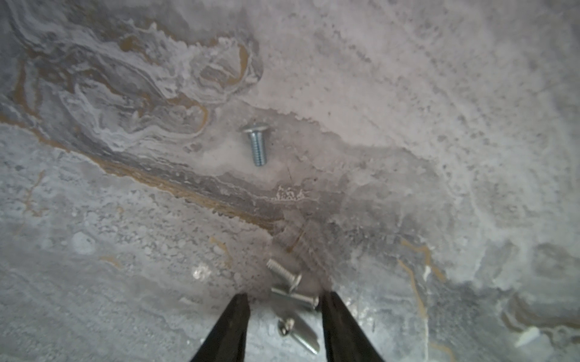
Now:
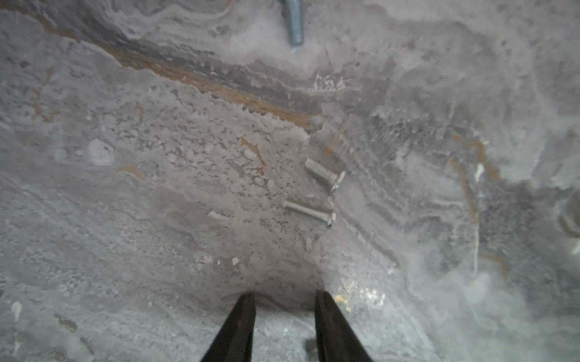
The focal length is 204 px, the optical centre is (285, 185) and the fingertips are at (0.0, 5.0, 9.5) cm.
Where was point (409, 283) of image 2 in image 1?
out of view
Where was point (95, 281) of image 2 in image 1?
[73, 354]
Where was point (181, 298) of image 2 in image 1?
out of view
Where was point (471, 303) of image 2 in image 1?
out of view
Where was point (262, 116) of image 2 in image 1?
[230, 219]
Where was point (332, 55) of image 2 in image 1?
[292, 171]
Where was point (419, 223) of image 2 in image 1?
[373, 314]
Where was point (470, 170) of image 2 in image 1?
[418, 271]
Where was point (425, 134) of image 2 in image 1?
[376, 239]
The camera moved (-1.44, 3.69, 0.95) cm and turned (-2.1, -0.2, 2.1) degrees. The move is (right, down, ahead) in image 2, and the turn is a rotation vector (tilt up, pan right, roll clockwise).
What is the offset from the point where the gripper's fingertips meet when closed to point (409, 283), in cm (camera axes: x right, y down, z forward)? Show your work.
Match in image 1: out of view, so can't triangulate
Depth by eye ~ 9.4 cm
Right of the camera ~ 5.7 cm
Down from the camera ~ 4.3 cm
Offset = (right, down, depth) - fingertips = (5.7, 4.3, 9.4) - (0.0, 5.0, 9.5) = (5.7, -0.7, -0.1) cm
Is that point where the fingertips would close? no
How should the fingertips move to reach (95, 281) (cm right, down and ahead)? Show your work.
Match in image 1: (73, 354)
Lens distortion: small
Without the rotation = (73, 354) rotated by (2.1, 0.2, -2.1) degrees = (87, 348)
Shift in y = 348 - 281 = 67 px
Pixels from centre = 348 - 185 = 163 px
Depth = (focal length * move down - pixels from centre * move ahead) / shift = (204 * 3.69 - 163 * 0.95) / 67 = (752.76 - 154.85) / 67 = 597.91 / 67 = 8.9 cm
Right of the camera ~ -8.3 cm
Down from the camera ~ 3.9 cm
Offset = (right, down, depth) - fingertips = (-8.3, 3.9, 8.9) - (0.0, 5.0, 9.5) = (-8.3, -1.1, -0.6) cm
Is that point where the fingertips would close? no
